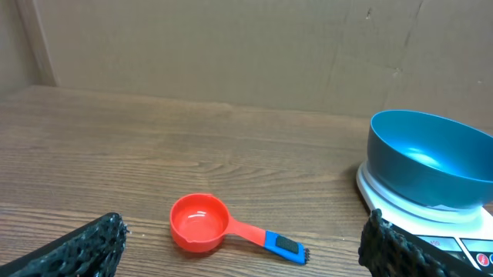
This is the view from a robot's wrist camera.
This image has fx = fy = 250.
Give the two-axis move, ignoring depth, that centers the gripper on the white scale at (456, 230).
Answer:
right by 9.7 inches, then down by 6.0 inches
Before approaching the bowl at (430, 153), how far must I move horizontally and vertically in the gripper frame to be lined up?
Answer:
right by 11.1 inches, then down by 4.5 inches
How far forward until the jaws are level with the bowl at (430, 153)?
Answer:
10.3 inches
